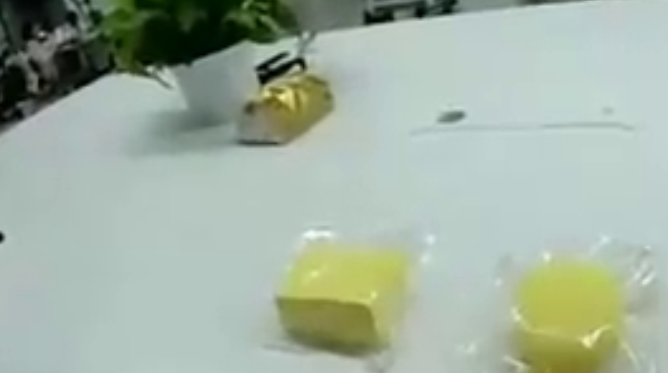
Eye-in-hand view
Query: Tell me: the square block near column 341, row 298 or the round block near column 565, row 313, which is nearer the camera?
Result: The round block
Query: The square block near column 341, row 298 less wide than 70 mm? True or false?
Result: False
